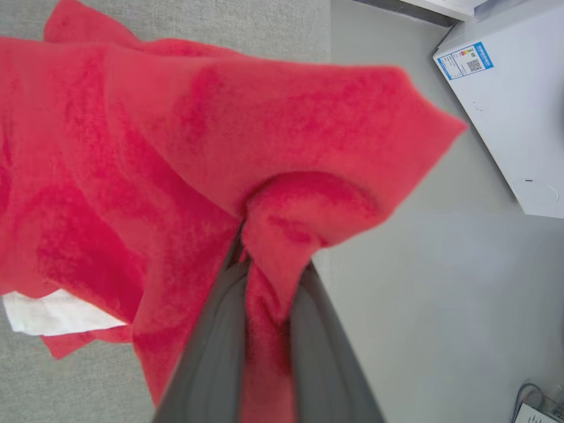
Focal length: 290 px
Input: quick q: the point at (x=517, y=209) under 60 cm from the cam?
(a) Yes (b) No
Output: b
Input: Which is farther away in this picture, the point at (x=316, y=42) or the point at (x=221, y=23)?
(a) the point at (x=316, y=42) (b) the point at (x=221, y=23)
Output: a
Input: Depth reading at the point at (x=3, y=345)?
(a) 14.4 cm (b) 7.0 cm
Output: a
